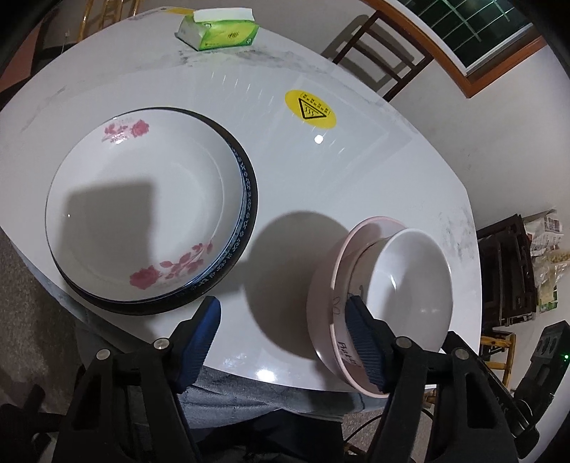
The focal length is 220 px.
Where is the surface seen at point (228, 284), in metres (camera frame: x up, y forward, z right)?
(-0.036, 0.182, -0.047)

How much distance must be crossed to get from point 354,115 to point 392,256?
0.335 metres

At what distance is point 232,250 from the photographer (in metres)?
0.166

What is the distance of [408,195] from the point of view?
0.361 metres

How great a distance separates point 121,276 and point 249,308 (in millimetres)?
110

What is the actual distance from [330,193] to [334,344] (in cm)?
19.3

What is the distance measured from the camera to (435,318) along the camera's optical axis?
15.4 cm

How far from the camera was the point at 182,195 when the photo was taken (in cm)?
17.3

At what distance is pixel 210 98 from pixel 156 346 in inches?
11.42

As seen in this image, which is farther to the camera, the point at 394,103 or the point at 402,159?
the point at 394,103

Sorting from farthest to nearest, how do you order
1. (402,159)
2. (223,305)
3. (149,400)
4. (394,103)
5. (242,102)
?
1. (394,103)
2. (402,159)
3. (242,102)
4. (223,305)
5. (149,400)

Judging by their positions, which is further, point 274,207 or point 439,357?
point 274,207

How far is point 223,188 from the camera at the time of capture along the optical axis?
0.176 m

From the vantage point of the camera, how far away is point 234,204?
16.6 cm

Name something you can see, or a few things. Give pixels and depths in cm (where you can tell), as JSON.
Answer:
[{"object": "dark blue-rimmed plate", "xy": [249, 199]}, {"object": "yellow warning sticker", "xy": [310, 109], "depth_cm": 31.1}, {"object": "pink bowl", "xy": [322, 302], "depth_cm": 13.3}, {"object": "white bowl", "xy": [409, 281], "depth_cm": 17.9}, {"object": "floral plate", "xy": [142, 210], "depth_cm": 15.7}, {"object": "green tissue box", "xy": [219, 30]}]

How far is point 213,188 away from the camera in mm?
178

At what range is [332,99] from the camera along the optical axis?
357 millimetres

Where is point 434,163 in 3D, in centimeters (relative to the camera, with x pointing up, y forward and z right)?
(23.7, 51.6, 45.4)
